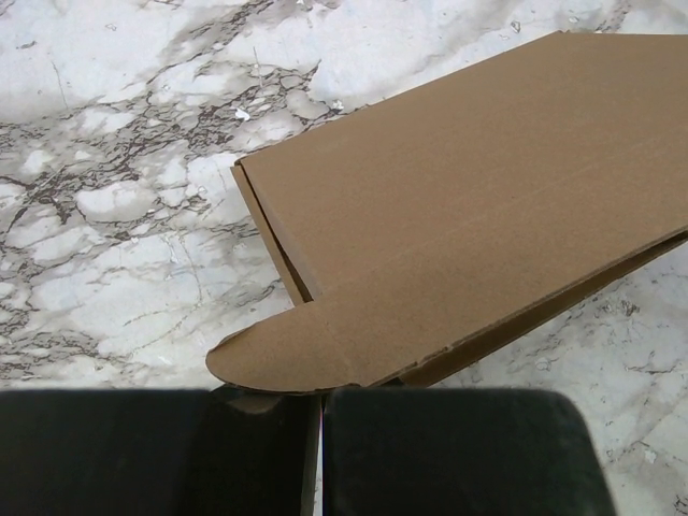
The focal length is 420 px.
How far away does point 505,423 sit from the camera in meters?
0.03

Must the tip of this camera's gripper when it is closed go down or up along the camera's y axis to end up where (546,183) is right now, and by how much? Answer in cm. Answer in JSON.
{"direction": "up", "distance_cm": 4.0}

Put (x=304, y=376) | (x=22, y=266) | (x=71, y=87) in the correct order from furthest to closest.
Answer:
1. (x=71, y=87)
2. (x=22, y=266)
3. (x=304, y=376)

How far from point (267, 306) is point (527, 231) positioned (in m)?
0.15

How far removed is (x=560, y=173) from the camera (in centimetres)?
11.6

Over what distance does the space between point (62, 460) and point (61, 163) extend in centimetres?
24.6

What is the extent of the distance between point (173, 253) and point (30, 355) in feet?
0.27

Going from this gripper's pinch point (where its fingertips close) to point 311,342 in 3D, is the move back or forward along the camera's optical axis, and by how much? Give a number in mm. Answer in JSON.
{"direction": "back", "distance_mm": 55}

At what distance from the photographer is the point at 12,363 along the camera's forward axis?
7.98 inches

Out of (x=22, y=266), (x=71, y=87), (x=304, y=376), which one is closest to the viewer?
(x=304, y=376)

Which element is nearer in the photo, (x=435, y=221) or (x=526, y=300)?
(x=526, y=300)

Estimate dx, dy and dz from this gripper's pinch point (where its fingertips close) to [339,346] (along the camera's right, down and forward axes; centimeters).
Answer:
(0.5, 0.0, -5.8)

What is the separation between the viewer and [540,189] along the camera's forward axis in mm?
113

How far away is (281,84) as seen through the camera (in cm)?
24.7

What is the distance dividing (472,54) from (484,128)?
0.14 m

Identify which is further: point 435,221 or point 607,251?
point 435,221

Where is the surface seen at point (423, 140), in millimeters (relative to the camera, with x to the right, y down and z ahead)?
(28, -47, 160)

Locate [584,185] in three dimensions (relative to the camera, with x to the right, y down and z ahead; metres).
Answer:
(0.061, -0.020, 0.109)

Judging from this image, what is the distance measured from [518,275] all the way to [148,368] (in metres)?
0.19

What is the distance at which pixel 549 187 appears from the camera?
0.11m

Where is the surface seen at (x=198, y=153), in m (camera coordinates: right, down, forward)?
(-0.083, -0.061, 0.233)

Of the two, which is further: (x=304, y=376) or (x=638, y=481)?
(x=638, y=481)

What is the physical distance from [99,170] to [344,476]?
247 millimetres

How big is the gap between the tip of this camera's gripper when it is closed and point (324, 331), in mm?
53

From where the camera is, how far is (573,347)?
0.754ft

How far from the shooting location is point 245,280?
0.22 metres

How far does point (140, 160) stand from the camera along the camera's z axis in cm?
22.9
